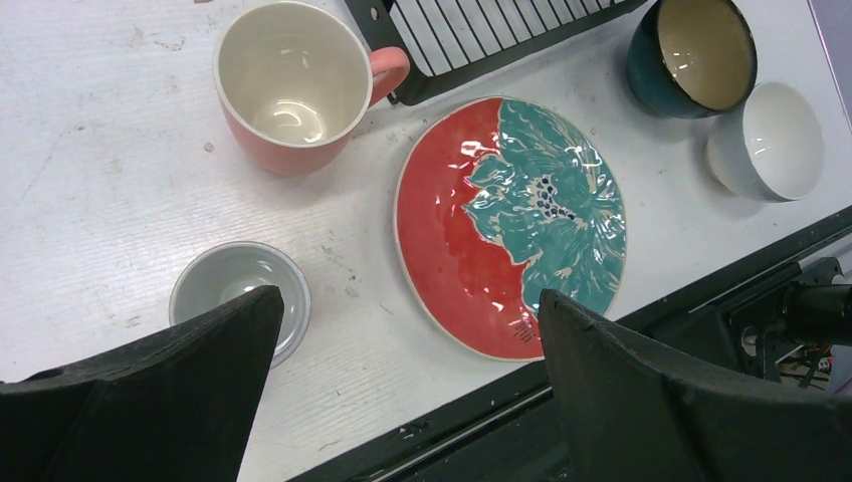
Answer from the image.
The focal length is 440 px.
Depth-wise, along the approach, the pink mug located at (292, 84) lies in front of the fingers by 19 centimetres.
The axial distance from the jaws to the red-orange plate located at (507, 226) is 16 centimetres.
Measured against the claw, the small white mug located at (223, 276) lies left.
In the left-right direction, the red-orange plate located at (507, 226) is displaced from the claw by 7 centimetres right.
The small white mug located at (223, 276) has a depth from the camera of 23 centimetres.
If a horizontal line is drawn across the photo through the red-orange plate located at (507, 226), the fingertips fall below it.
